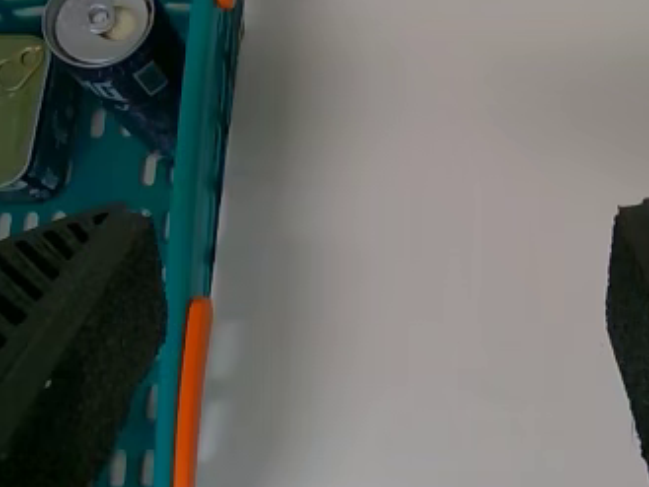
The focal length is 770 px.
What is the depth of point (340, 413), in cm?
32.5
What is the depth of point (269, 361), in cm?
33.2
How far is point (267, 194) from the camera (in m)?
0.357
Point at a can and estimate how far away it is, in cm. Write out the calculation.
Location: (107, 28)
Opposite edges: (93, 92), (167, 18)
Size in the image = √((167 - 93)² + (92 - 18)²) = 105 px
True size ≈ 5.2 cm
Depth = focal length · true size / size in the image = 770 · 5.2 / 105 = 38.1 cm
